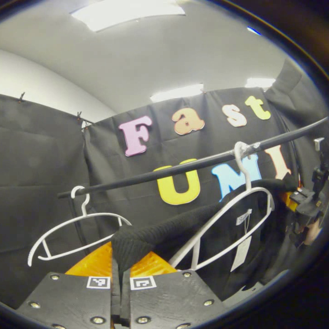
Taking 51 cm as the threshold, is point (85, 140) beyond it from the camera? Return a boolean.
true

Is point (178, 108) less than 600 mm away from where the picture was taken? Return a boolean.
false

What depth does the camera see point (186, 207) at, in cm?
95.2

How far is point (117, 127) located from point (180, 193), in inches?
32.7

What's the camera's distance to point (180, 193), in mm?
974

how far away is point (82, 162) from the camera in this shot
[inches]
43.7

